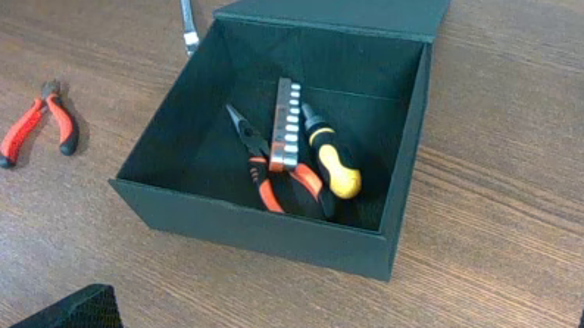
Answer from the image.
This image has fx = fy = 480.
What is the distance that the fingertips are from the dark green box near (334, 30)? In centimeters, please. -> about 34.2 cm
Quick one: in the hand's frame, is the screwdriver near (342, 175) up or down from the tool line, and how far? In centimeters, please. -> down: 11.8 cm
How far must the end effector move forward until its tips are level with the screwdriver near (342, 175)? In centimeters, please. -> about 26.6 cm
